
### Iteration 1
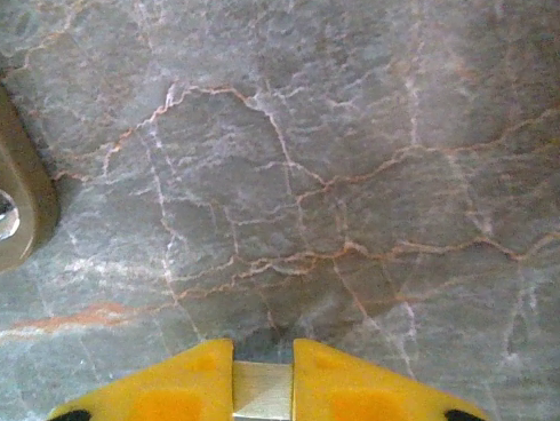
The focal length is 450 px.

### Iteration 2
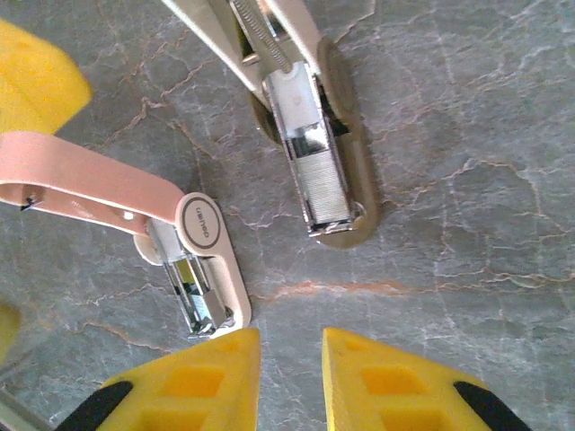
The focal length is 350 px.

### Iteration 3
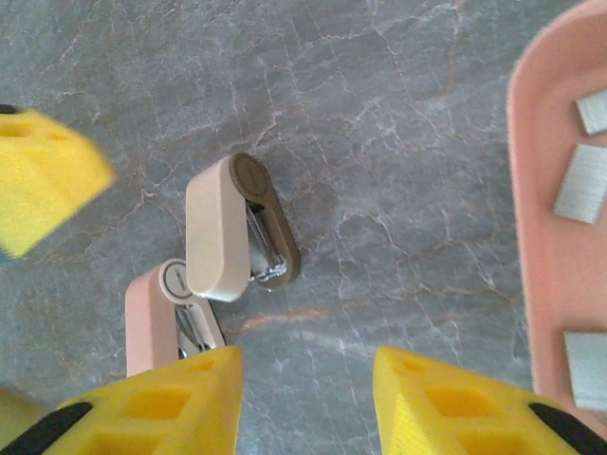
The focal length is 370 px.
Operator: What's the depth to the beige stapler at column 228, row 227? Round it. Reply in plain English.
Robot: Depth: 15cm.
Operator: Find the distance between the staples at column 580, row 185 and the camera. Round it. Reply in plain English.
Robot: Roughly 12cm.
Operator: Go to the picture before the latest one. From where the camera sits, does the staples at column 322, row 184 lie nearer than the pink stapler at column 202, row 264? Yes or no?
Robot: yes
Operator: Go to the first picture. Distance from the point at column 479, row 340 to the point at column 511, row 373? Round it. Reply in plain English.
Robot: About 1cm apart.
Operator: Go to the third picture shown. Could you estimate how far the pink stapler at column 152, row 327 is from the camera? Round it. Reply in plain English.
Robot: It's about 18cm away.
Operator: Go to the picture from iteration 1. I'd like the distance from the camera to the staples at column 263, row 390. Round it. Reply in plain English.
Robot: The depth is 9cm.
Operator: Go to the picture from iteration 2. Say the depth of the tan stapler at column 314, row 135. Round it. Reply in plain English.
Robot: Around 11cm.
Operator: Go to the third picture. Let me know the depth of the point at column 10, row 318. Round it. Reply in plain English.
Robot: 34cm or so.
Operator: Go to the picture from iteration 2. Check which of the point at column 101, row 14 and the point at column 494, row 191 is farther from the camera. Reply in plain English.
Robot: The point at column 101, row 14, it's more distant.
